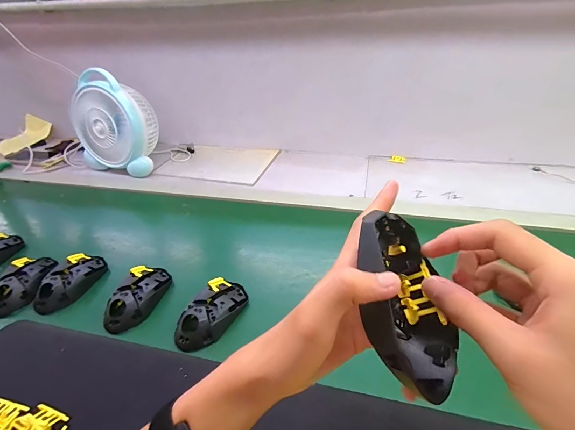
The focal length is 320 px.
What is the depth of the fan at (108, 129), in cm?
83.1
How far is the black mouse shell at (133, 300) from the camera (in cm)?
48.4
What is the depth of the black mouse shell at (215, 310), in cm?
44.8
